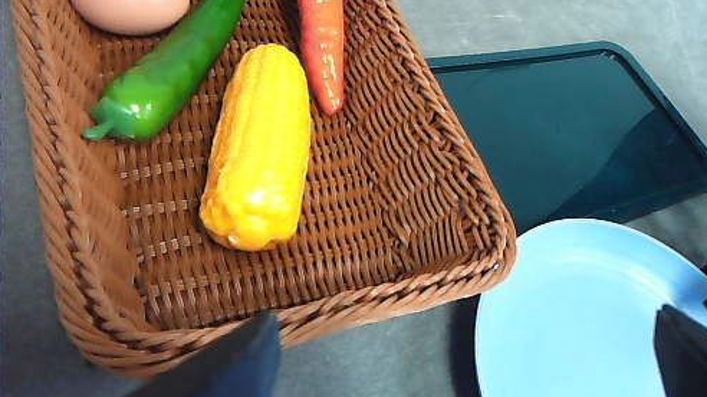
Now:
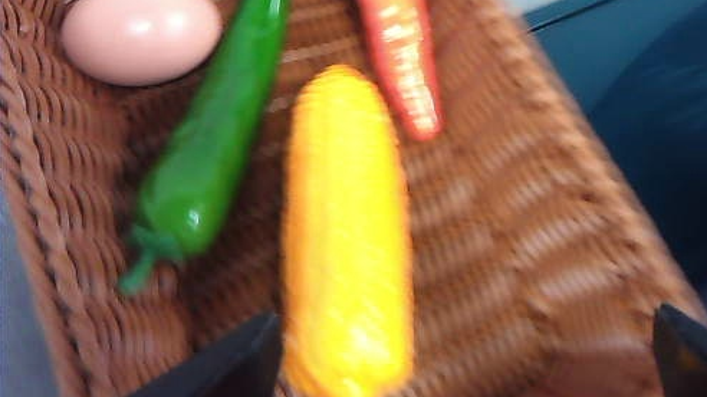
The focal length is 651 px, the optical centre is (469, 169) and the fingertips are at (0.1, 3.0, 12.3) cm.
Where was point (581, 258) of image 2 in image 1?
[432, 193]
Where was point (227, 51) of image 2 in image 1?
[192, 17]
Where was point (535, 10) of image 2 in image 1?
[431, 58]
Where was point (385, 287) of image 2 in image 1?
[289, 167]
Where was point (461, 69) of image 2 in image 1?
[364, 69]
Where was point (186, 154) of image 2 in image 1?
[149, 67]
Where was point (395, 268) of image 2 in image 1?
[298, 158]
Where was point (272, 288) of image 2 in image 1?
[193, 184]
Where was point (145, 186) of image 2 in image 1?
[115, 80]
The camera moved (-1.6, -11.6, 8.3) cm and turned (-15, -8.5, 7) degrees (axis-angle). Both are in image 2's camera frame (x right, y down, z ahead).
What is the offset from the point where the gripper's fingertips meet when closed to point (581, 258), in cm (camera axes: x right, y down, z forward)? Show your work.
Match in image 1: (432, 193)
Lens distortion: small
Corrected for the turn = (432, 193) rotated by (15, 8.5, -7) degrees = (522, 18)
Disparity in y = 18 - 258 = -240 px
Pixels from centre = 18 - 169 = -151 px
Depth = (focal length * move down - pixels from centre * move ahead) / disparity = (651 * (-11.6) - (-151) * 8.3) / (-240) = (-7551.6 - (-1253.3)) / (-240) = -6298.3 / (-240) = 26.2 cm
Right of the camera = (x - centre x) * depth / focal length = (581 - 469) * 26.2 / 651 = 4.5 cm
Down from the camera = (y - centre y) * depth / focal length = (258 - 169) * 26.2 / 651 = 3.6 cm
Offset = (right, down, depth) - fingertips = (4.5, 3.6, 26.2) - (0.1, 3.0, 12.3) = (4.4, 0.6, 13.9) cm
Would the fingertips close on that exact spot? no
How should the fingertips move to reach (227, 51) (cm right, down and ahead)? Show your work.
Match in image 1: (192, 17)
Lens distortion: small
Corrected for the turn = (192, 17) rotated by (15, 8.5, -7) degrees = (253, -132)
Disparity in y = -132 - 51 = -183 px
Pixels from centre = -132 - 169 = -301 px
Depth = (focal length * move down - pixels from centre * move ahead) / disparity = (651 * (-11.6) - (-301) * 8.3) / (-183) = (-7551.6 - (-2498.3)) / (-183) = -5053.3 / (-183) = 27.6 cm
Right of the camera = (x - centre x) * depth / focal length = (227 - 469) * 27.6 / 651 = -10.3 cm
Down from the camera = (y - centre y) * depth / focal length = (51 - 169) * 27.6 / 651 = -5.0 cm
Offset = (right, down, depth) - fingertips = (-10.3, -5.0, 27.6) - (0.1, 3.0, 12.3) = (-10.4, -8.0, 15.3) cm
Would the fingertips close on that exact spot? no
